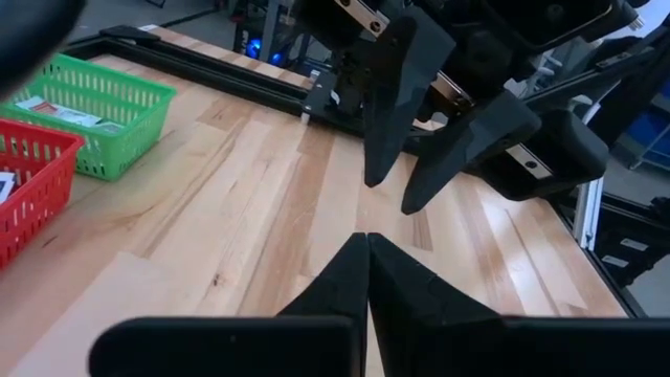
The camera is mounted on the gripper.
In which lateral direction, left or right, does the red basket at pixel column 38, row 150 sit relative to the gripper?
left

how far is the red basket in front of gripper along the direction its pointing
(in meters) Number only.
0.148

